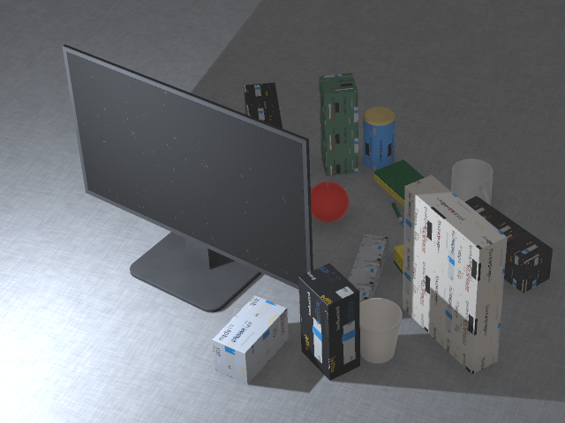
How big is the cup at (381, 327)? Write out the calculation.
True size ≈ 11.3 cm
Opposite edges: (381, 298), (381, 362)
Apparent size = 362 − 298 = 64 px
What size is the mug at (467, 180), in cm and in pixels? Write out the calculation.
True size ≈ 7.7 cm
Opposite edges: (452, 179), (492, 182)
Apparent size = √((492 − 452)² + (182 − 179)²) = 40 px
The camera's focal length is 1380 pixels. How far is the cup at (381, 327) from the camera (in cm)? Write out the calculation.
Depth = focal length × true size / apparent size = 1380 × 11.3 / 64 = 243.7 cm
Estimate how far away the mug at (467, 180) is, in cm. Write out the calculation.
Depth = focal length × true size / apparent size = 1380 × 7.7 / 40 = 265.6 cm
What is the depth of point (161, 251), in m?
2.670
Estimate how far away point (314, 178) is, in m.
2.853
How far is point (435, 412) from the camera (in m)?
2.322
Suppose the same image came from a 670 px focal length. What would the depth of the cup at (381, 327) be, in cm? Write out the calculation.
Depth = focal length × true size / apparent size = 670 × 11.3 / 64 = 118.3 cm
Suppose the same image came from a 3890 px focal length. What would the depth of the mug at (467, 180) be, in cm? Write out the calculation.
Depth = focal length × true size / apparent size = 3890 × 7.7 / 40 = 748.8 cm
